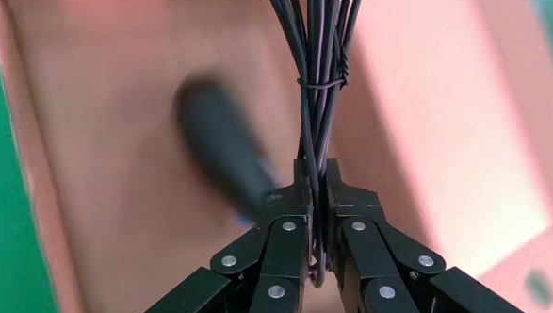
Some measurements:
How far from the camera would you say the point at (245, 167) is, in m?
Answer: 0.233 meters
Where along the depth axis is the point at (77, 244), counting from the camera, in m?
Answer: 0.214 meters
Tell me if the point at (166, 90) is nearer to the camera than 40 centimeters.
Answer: yes
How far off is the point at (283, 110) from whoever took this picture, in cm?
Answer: 27.4 centimeters
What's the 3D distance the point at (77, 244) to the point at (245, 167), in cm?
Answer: 9.6 centimeters
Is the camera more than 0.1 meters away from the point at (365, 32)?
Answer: yes
